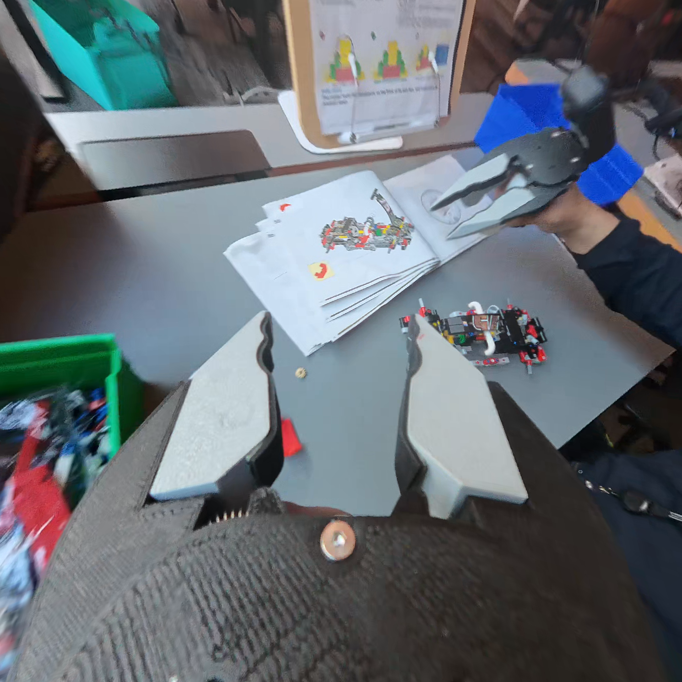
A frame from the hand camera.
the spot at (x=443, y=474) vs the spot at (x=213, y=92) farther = spot at (x=213, y=92)
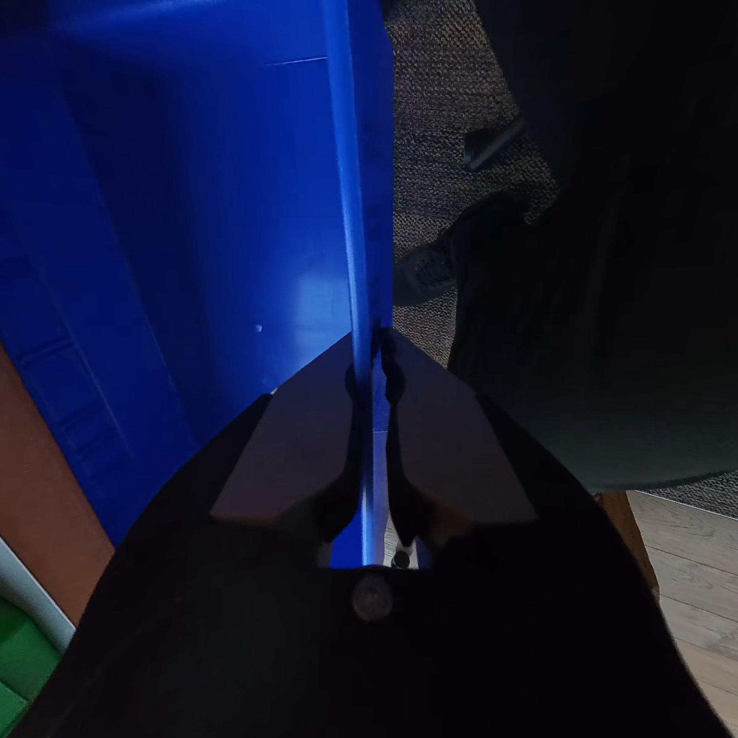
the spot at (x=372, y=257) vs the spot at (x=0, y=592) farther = spot at (x=0, y=592)
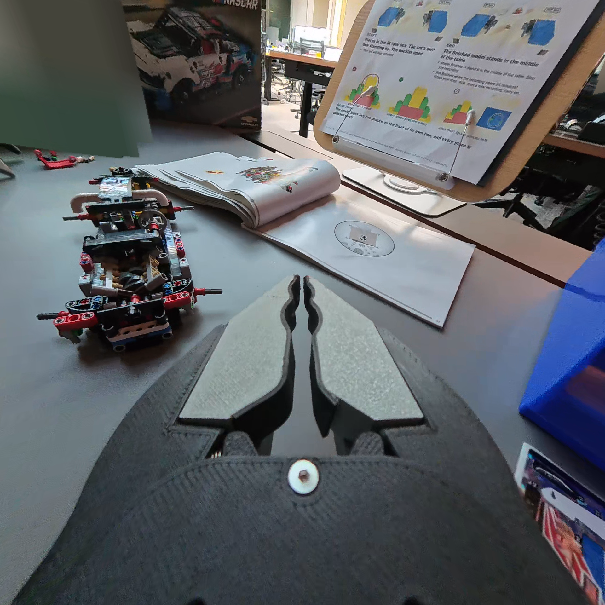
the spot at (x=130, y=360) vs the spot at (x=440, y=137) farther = spot at (x=440, y=137)
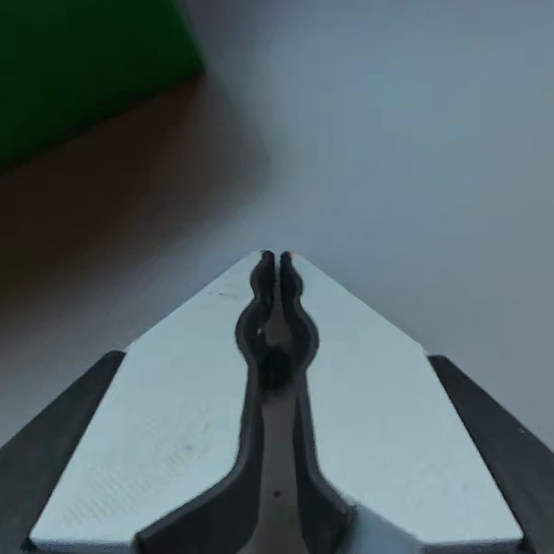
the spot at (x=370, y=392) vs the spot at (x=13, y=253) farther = spot at (x=13, y=253)
